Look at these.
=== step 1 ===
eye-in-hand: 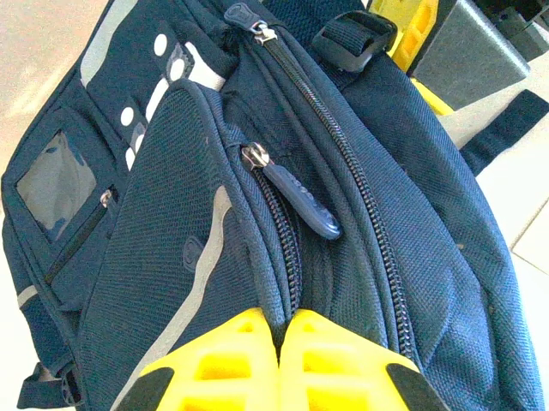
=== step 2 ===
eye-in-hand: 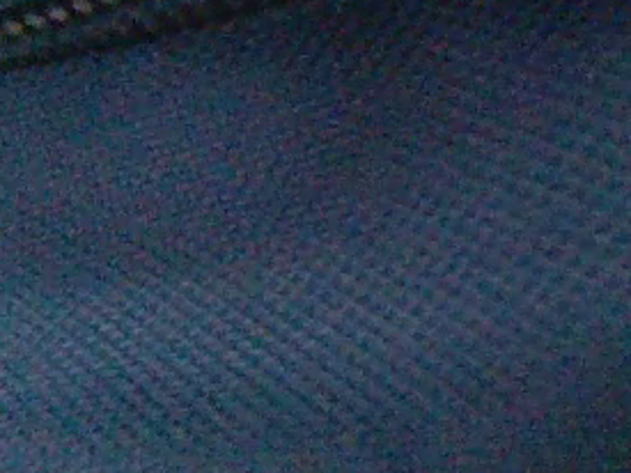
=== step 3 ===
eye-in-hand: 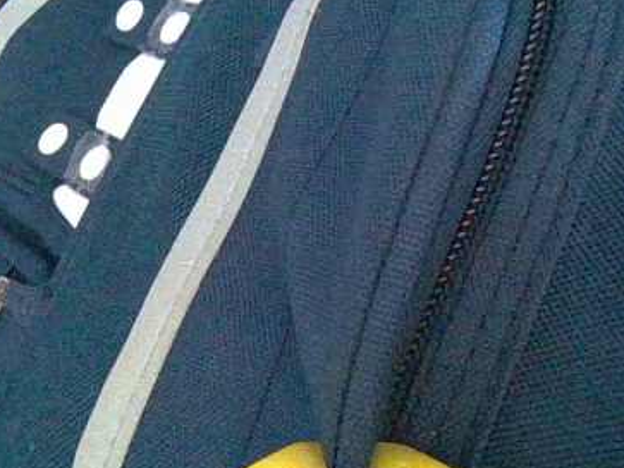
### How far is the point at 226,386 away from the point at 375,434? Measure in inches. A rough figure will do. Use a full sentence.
The estimated distance from the point at 375,434 to the point at 226,386 is 2 in.

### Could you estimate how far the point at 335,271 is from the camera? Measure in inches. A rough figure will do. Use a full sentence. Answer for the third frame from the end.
The image puts the point at 335,271 at a depth of 4 in.

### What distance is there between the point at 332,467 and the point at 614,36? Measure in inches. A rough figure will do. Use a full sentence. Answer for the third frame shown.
The point at 332,467 and the point at 614,36 sit about 3 in from each other.

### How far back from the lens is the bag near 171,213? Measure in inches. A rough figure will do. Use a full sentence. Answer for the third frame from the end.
The bag near 171,213 lies at roughly 5 in from the camera.

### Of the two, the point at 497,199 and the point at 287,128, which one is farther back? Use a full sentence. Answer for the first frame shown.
Of the point at 497,199 and the point at 287,128, the one sitting further away is the point at 497,199.

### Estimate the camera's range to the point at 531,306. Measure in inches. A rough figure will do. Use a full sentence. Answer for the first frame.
The z-distance from the camera to the point at 531,306 is 9 in.

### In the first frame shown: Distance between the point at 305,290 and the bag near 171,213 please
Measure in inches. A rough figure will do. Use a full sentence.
The segment joining the point at 305,290 and the bag near 171,213 has a length of 3 in.

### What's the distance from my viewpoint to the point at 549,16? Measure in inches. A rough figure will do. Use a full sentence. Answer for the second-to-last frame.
In camera coordinates, the point at 549,16 has a depth of 2 in.

